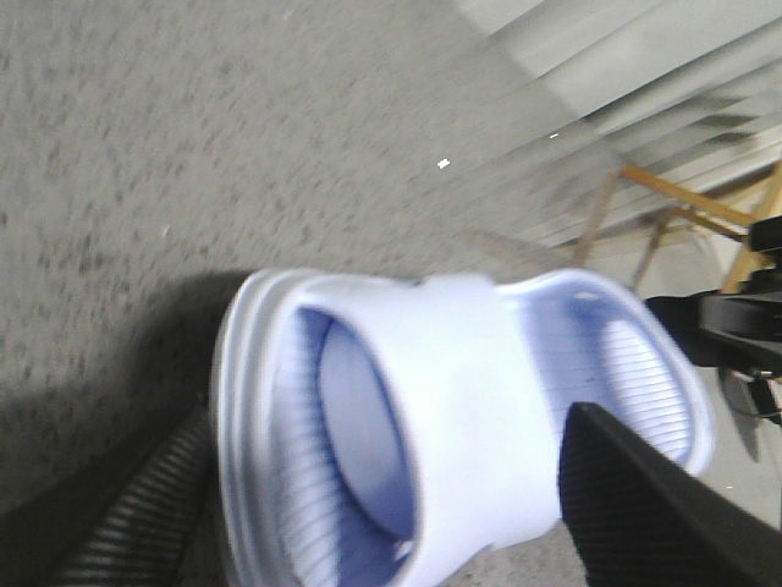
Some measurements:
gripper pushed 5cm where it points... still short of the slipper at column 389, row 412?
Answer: No
